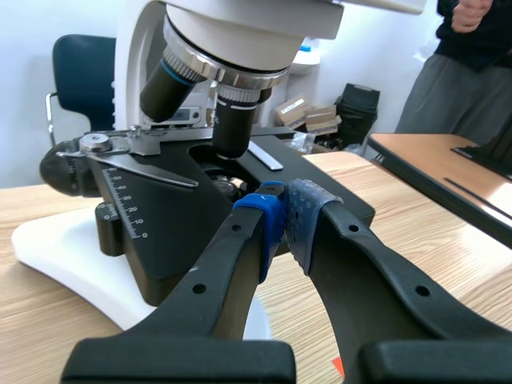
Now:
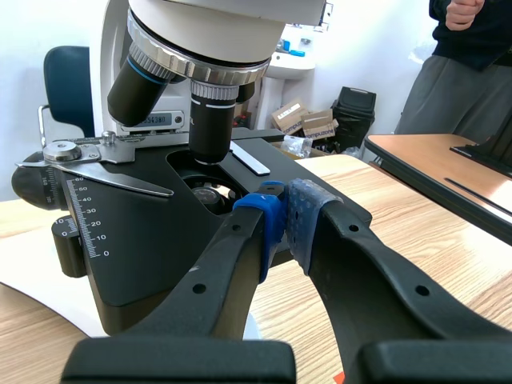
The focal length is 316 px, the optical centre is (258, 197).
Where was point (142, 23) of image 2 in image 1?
[179, 33]
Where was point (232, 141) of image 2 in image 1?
[250, 138]
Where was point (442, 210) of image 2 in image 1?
[440, 209]
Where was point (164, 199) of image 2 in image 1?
[189, 189]
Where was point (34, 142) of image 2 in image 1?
[40, 129]
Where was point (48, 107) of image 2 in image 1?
[56, 95]
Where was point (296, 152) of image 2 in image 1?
[298, 147]
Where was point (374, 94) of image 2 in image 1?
[378, 92]
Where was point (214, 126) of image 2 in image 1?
[237, 124]
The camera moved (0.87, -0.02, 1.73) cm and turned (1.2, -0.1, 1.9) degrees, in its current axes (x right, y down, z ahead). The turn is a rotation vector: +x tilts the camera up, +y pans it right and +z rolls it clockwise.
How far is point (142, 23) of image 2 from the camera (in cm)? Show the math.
In image 1: (179, 33)
Lens distortion: small
With the camera's turn undone = (179, 33) rotated by (-1.2, 0.1, -1.9) degrees = (175, 44)
Disparity in x = 175 - 142 = 33 px
Pixels from centre = 175 - 258 = -83 px
Depth = (focal length × move right - pixels from centre × move ahead) / disparity = (316 × 0.87 - (-83) × 1.73) / 33 = (274.92 - (-143.59)) / 33 = 418.51 / 33 = 12.7 cm
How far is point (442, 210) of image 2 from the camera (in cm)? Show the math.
In image 1: (440, 209)
Lens distortion: small
With the camera's turn undone = (440, 209) rotated by (-1.2, 0.1, -1.9) degrees = (441, 210)
Disparity in x = 441 - 442 = -1 px, too small to triangulate
Depth ≈ 57.1 cm
